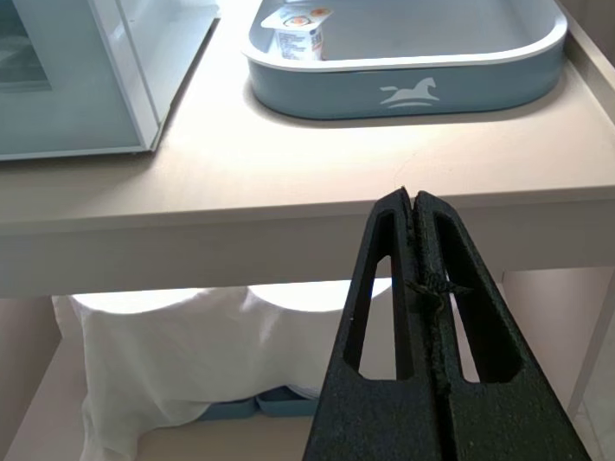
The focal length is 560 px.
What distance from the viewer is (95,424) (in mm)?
835

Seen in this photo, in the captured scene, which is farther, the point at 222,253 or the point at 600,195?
the point at 222,253

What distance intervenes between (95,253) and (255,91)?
0.747 feet

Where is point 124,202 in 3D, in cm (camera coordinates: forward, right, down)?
(49.3, -15.3, -2.3)

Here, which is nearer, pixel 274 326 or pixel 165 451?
pixel 274 326

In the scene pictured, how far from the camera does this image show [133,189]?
1.663ft

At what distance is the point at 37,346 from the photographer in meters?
0.978

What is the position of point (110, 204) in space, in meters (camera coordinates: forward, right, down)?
(0.496, -0.166, -0.022)

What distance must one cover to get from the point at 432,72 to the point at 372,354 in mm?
349

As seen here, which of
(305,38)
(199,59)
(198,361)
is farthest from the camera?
(198,361)

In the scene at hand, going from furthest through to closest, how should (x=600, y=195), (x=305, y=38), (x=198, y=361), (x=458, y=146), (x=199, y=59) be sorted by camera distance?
(x=198, y=361) → (x=199, y=59) → (x=305, y=38) → (x=458, y=146) → (x=600, y=195)

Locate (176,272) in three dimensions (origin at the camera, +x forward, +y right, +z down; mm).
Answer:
(529, -119, 39)

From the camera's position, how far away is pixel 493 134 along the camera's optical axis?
0.505 m

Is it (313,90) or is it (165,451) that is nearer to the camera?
(313,90)

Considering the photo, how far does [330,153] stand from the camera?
51.5cm

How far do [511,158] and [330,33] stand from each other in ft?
1.140

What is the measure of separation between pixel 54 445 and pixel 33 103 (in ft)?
1.989

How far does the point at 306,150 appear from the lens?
521 millimetres

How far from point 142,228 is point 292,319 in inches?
11.00

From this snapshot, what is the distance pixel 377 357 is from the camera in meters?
0.689

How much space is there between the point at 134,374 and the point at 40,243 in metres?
0.347

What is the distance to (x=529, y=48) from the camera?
1.671 feet

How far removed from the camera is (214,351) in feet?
2.544
